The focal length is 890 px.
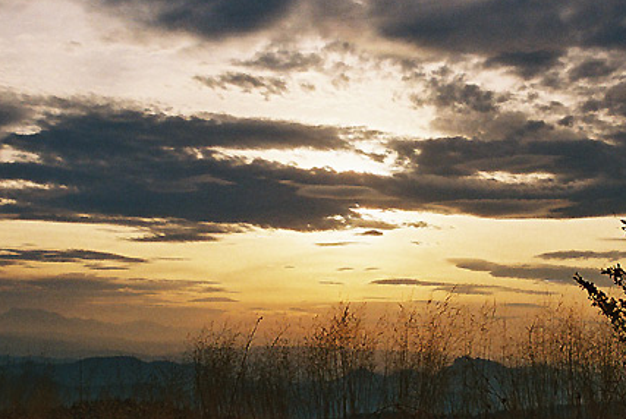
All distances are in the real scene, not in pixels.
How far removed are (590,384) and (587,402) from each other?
8.4 inches

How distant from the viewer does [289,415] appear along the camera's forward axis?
9159 millimetres

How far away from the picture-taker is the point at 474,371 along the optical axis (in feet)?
28.6

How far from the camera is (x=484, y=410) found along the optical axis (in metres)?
8.38

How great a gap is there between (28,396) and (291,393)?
289 cm

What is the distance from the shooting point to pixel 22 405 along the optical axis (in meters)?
9.74

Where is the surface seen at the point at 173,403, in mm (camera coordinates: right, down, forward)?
(-1552, 2193, 10162)

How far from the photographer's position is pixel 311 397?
911 centimetres

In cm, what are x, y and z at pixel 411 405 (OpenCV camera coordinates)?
(93, 186, 834)

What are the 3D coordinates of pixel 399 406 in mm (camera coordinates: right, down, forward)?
(779, 1779, 7923)

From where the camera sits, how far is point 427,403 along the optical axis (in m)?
8.45

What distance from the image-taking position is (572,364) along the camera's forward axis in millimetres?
8718

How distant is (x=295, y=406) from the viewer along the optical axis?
361 inches

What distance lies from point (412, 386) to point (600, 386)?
1861 mm

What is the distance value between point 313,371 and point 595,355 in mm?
2897

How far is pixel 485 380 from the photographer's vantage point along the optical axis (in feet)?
28.2
